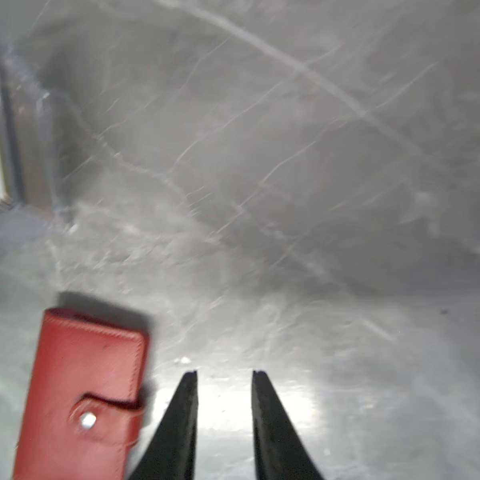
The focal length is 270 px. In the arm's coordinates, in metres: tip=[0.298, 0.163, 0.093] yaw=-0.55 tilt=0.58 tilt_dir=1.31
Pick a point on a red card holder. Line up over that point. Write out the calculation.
Red card holder: pixel (83, 414)
Where the gripper would land: (217, 386)
Gap right in the picture ≈ -0.100 m
Gap up in the picture ≈ -0.051 m
Picture right, in the arm's axes = (cos(yaw), sin(yaw)) = (cos(-0.55), sin(-0.55)) = (0.853, -0.523)
Picture up, in the arm's axes = (-sin(yaw), cos(yaw)) = (0.523, 0.853)
Move = gap right × picture right + gap up × picture up = -0.100 × (0.853, -0.523) + (-0.051) × (0.523, 0.853) = (-0.112, 0.009) m
Target = tip + move = (0.298, 0.163) + (-0.112, 0.009) = (0.186, 0.172) m
Length of the move = √((-0.112)² + 0.009²) = 0.112 m
Lined up to begin with (within 0.02 m)? 0.112 ≥ 0.02, so no
